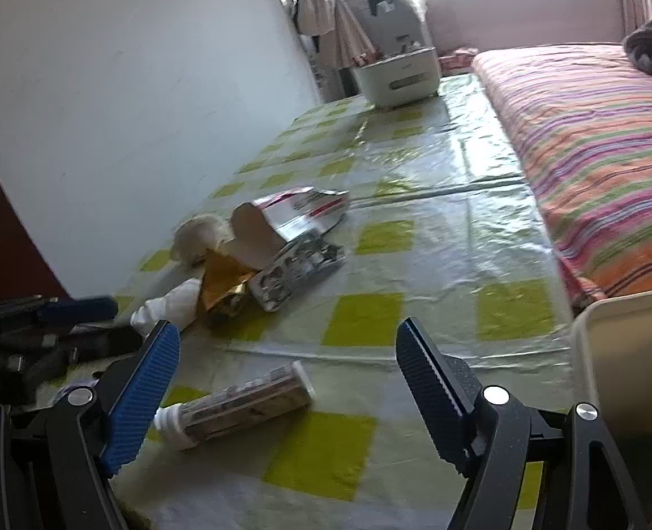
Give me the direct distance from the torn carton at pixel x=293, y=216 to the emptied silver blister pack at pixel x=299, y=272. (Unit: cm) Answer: Approximately 6.2 centimetres
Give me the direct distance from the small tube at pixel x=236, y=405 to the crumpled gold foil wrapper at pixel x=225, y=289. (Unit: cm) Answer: Approximately 13.2 centimetres
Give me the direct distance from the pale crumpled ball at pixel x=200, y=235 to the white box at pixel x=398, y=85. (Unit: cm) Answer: Approximately 58.3 centimetres
